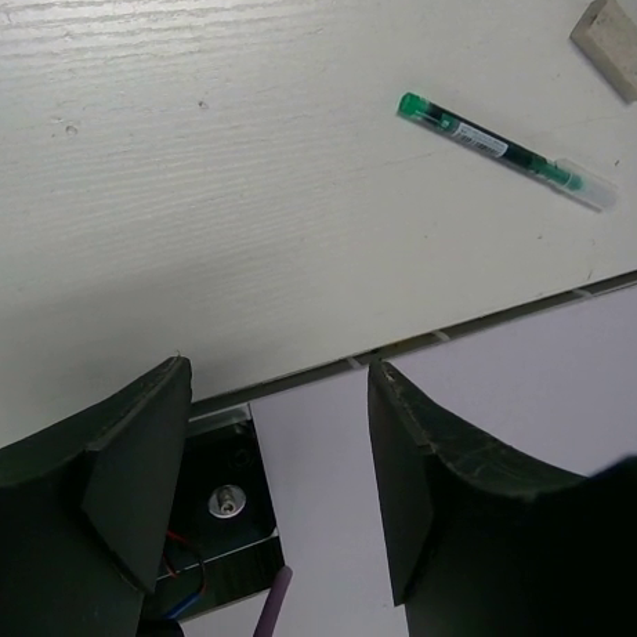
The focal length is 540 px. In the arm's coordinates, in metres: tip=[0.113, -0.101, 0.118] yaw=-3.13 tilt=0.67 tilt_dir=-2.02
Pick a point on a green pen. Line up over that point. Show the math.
Green pen: at (563, 174)
Going straight down, the gripper lands at: (207, 279)
Error right in the picture ≈ 0.187 m
Error up in the picture ≈ 0.045 m
Picture right, in the arm's axes = (cos(yaw), sin(yaw)) = (cos(-3.13), sin(-3.13)) = (-1.000, -0.012)
Picture up, in the arm's axes = (-sin(yaw), cos(yaw)) = (0.012, -1.000)
Move = error right × picture right + error up × picture up = 0.187 × (-1.000, -0.012) + 0.045 × (0.012, -1.000) = (-0.186, -0.047) m
Goal = tip + move = (0.113, -0.101) + (-0.186, -0.047) = (-0.073, -0.148) m
Length of the move = √((-0.186)² + (-0.047)²) = 0.192 m
Already lined up (within 0.02 m)? 0.192 ≥ 0.02, so no
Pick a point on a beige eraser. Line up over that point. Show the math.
Beige eraser: at (605, 35)
Going straight down, the gripper lands at: (207, 279)
Error right in the picture ≈ 0.196 m
Error up in the picture ≈ 0.111 m
Picture right, in the arm's axes = (cos(yaw), sin(yaw)) = (cos(-3.13), sin(-3.13)) = (-1.000, -0.012)
Picture up, in the arm's axes = (-sin(yaw), cos(yaw)) = (0.012, -1.000)
Move = error right × picture right + error up × picture up = 0.196 × (-1.000, -0.012) + 0.111 × (0.012, -1.000) = (-0.195, -0.113) m
Goal = tip + move = (0.113, -0.101) + (-0.195, -0.113) = (-0.082, -0.214) m
Length of the move = √((-0.195)² + (-0.113)²) = 0.225 m
Already lined up (within 0.02 m)? 0.225 ≥ 0.02, so no
